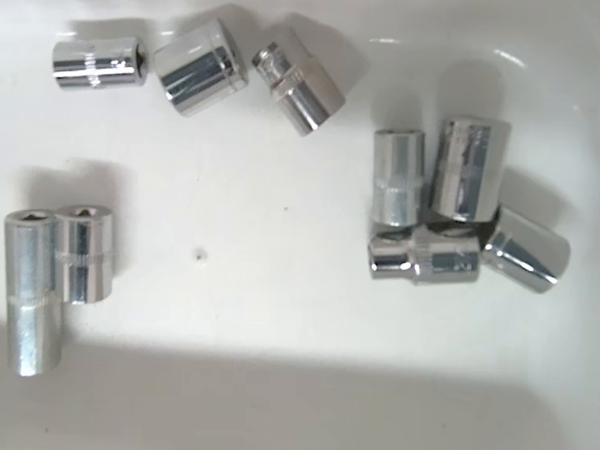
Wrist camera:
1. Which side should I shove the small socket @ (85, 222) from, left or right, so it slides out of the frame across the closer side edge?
Right
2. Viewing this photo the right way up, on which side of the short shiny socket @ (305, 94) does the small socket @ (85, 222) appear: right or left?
Left
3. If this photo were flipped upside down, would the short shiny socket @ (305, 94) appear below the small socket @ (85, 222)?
Yes
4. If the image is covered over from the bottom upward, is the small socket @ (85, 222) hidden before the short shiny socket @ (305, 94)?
Yes
